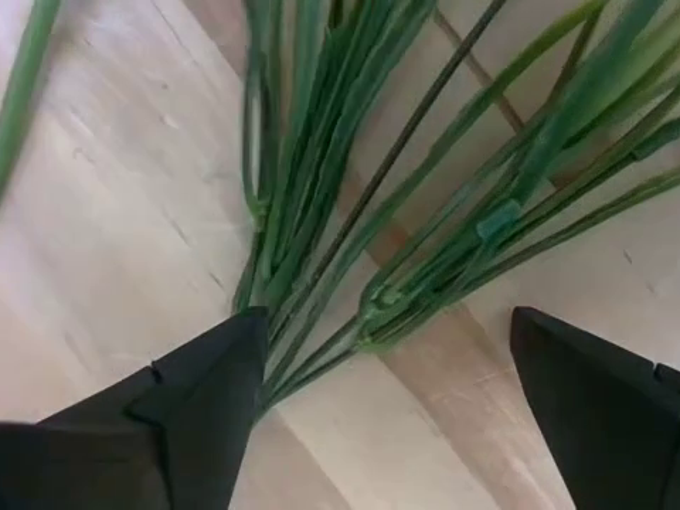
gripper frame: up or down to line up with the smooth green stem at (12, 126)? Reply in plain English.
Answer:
In the gripper frame, pointing straight at the smooth green stem at (12, 126) requires the gripper to move up.
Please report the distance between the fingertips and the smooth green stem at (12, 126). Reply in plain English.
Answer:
The smooth green stem at (12, 126) is 11.4 centimeters away.
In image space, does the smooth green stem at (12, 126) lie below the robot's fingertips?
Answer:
No.
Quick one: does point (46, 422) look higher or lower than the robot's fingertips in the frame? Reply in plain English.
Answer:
Point (46, 422) is lower in the frame.
